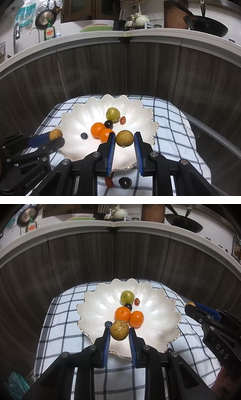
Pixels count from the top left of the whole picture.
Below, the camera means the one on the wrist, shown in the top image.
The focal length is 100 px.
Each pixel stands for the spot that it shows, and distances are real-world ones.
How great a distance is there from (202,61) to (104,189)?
1.712 ft

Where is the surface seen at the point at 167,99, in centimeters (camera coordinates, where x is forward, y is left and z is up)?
(51.3, -25.4, -0.4)

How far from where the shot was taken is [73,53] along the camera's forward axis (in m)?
0.475

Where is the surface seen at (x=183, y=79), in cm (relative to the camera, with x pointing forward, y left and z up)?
(39.8, -28.4, 9.0)

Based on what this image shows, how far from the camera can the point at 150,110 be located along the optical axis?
29.1 centimetres

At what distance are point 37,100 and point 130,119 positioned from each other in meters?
0.515

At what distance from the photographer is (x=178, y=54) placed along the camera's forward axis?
1.230 ft

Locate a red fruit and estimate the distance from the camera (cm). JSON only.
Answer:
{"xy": [109, 182], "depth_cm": 16.1}

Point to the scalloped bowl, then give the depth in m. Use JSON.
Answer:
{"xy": [139, 108], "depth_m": 0.326}

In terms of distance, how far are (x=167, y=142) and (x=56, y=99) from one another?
22.92 inches

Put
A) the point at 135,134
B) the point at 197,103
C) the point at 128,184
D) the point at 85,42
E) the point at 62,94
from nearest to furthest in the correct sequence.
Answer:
the point at 135,134 → the point at 128,184 → the point at 197,103 → the point at 85,42 → the point at 62,94

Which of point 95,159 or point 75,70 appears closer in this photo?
point 95,159

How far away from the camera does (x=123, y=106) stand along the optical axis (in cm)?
36.3

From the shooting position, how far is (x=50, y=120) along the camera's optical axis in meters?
0.357

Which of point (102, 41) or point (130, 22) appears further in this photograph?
point (130, 22)

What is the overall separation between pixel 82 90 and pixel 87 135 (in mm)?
379

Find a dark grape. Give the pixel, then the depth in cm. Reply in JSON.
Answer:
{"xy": [125, 182], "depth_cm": 15.5}

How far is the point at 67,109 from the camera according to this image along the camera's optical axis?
0.421m

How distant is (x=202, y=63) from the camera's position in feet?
0.963

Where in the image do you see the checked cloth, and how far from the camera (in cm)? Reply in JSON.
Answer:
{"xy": [173, 134], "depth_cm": 27.7}

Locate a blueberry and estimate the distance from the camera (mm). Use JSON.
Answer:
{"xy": [84, 135], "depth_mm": 276}

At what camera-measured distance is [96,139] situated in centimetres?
27.8

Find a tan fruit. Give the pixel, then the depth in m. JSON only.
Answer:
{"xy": [124, 138], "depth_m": 0.109}
